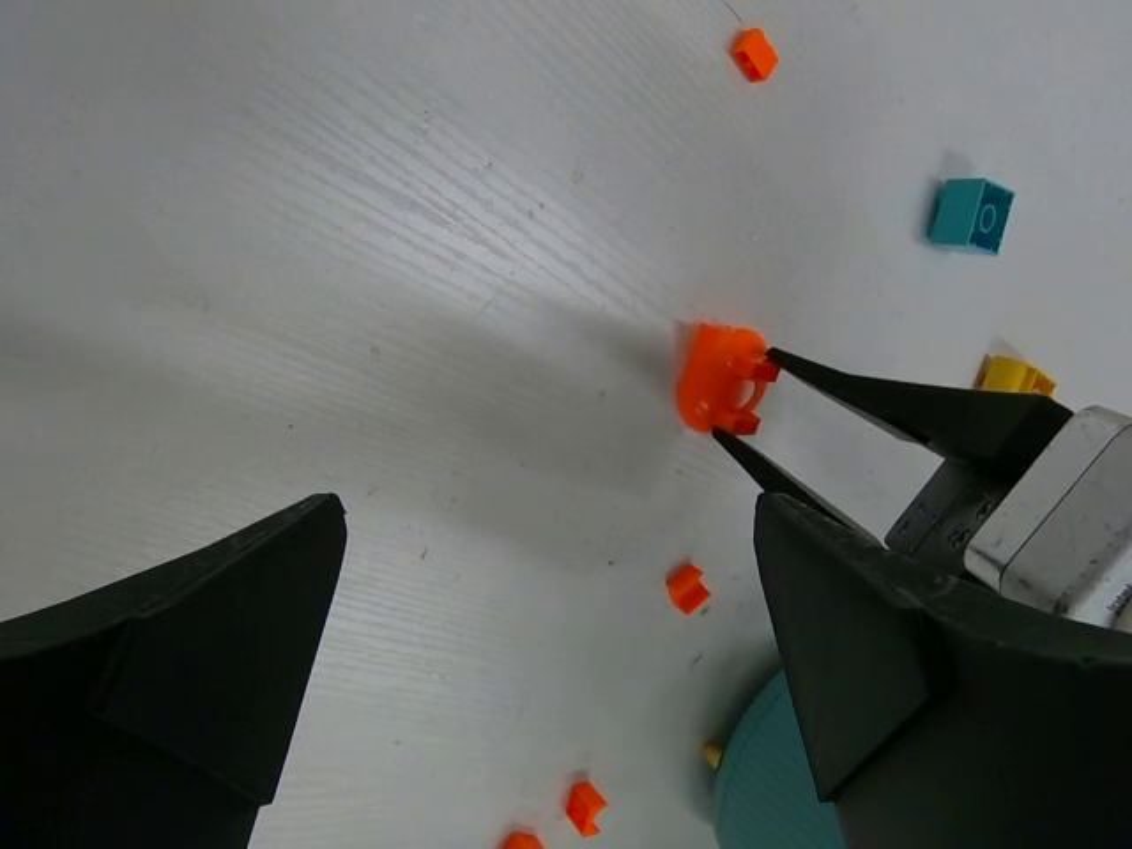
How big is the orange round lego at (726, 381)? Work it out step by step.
Real size: about 4.2 cm
Edges: (711, 428), (744, 329)
Size in pixels = sqrt((744 - 711)^2 + (428 - 329)^2) = 104 px
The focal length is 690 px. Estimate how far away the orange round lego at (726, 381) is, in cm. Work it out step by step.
Distance from the camera = focal length * real size / size in pixels = 690 * 4.2 / 104 = 27.9 cm
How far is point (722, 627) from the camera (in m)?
0.343
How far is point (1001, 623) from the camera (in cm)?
7.6
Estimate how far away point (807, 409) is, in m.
0.333
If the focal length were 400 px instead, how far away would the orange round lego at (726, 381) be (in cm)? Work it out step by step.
Distance from the camera = focal length * real size / size in pixels = 400 * 4.2 / 104 = 16.2 cm
